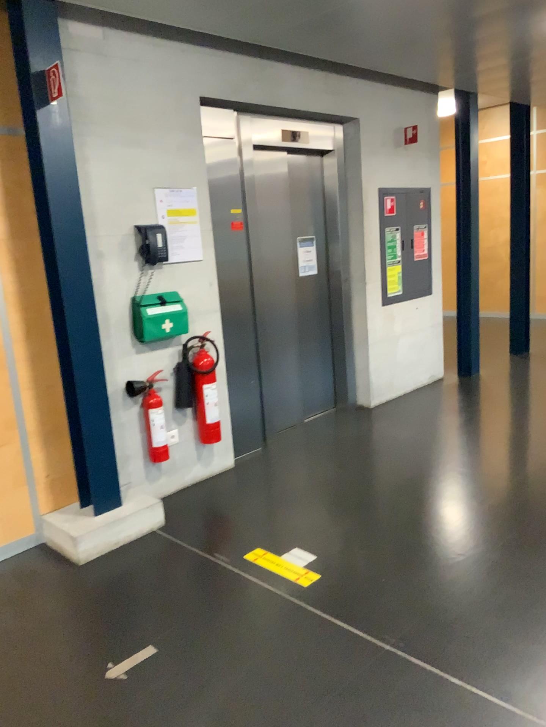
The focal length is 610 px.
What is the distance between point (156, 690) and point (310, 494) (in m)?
1.62

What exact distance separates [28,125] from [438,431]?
3.19 m

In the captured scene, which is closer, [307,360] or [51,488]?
[51,488]

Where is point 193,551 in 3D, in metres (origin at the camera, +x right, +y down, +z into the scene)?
(-0.38, 0.95, 2.93)

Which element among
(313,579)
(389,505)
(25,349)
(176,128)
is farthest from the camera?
(176,128)

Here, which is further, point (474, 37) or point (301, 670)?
point (474, 37)

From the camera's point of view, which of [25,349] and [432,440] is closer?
[25,349]

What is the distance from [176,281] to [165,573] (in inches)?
65.0

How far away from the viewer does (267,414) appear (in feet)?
15.0

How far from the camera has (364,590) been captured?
2520mm

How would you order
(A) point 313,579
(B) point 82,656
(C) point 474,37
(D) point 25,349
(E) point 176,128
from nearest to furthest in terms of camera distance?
(B) point 82,656, (A) point 313,579, (D) point 25,349, (E) point 176,128, (C) point 474,37

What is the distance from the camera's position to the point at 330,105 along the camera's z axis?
174 inches

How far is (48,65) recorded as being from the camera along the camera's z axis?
2.72 m

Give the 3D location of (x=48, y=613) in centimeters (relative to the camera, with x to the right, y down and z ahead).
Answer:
(-93, 107, 252)

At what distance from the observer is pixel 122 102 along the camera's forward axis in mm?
3219

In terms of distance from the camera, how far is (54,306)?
2986 millimetres

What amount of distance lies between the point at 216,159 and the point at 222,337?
113 centimetres

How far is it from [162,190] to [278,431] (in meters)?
2.03

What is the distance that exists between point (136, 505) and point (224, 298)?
54.9 inches

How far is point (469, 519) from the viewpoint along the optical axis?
302cm

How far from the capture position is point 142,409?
340 cm

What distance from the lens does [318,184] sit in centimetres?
484

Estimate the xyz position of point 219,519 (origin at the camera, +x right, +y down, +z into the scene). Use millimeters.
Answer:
(-283, 880, 3248)
